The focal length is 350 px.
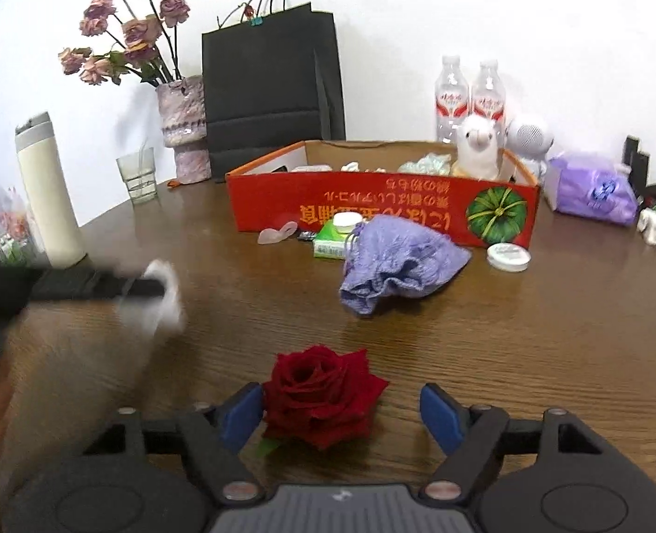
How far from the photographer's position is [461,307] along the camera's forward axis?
23.5cm

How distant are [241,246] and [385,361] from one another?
22.3cm

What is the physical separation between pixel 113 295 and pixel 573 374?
0.855ft

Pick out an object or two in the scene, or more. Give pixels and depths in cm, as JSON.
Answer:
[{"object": "purple pouch", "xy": [400, 262], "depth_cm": 20.9}, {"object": "red rose", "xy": [322, 393], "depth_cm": 12.3}]

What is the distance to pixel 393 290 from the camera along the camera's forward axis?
218mm

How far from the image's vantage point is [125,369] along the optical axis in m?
0.21

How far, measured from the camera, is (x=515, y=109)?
51.6 centimetres

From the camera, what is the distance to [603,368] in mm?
163

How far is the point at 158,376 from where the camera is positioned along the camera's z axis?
7.87 inches

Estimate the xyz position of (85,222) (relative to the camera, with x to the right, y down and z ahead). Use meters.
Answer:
(-0.951, -0.203, 1.110)

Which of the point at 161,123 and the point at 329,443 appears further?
the point at 161,123

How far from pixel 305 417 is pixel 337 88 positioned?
0.62 meters

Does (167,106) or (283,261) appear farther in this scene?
(167,106)

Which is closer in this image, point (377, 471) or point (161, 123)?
point (377, 471)

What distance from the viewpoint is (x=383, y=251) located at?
0.23 metres

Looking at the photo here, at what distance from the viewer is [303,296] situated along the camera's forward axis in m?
0.27

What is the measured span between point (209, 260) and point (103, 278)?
20.8 centimetres

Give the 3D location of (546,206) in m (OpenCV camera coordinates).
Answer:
(0.315, -0.097, 0.427)
